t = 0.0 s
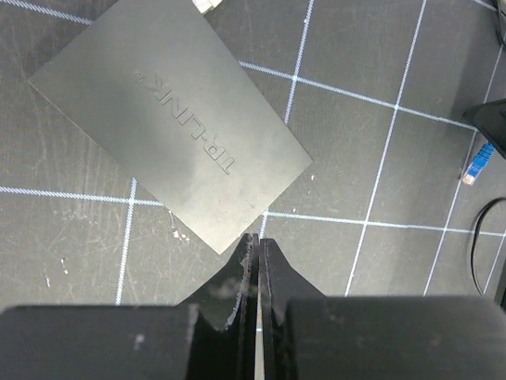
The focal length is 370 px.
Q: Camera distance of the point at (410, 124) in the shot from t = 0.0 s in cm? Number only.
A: 32.8
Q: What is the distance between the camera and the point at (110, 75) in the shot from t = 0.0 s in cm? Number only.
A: 21.2
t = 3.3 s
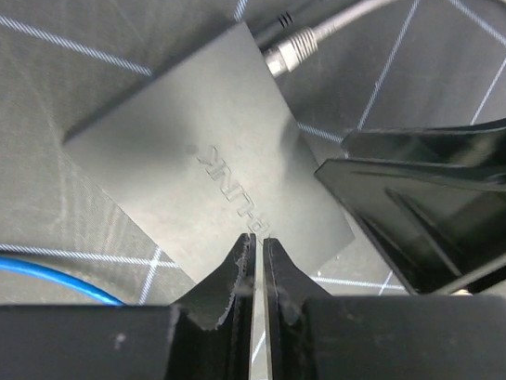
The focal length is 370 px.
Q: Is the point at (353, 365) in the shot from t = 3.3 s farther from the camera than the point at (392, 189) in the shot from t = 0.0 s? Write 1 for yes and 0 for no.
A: 0
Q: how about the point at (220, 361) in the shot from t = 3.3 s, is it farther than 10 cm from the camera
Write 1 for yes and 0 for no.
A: 0
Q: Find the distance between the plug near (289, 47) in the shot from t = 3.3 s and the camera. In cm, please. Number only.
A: 18.9
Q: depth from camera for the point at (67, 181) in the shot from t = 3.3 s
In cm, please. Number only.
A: 19.1
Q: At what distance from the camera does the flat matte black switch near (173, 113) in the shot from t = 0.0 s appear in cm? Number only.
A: 22.9
